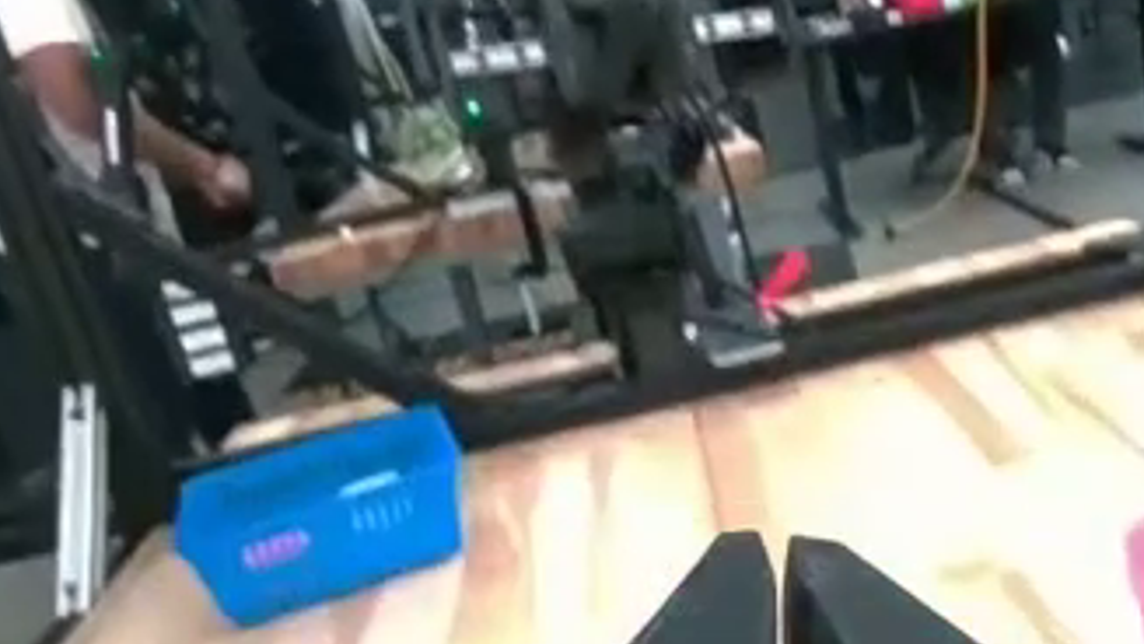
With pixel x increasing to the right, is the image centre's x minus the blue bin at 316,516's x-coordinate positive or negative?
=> positive
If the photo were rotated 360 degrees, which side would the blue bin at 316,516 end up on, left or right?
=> left
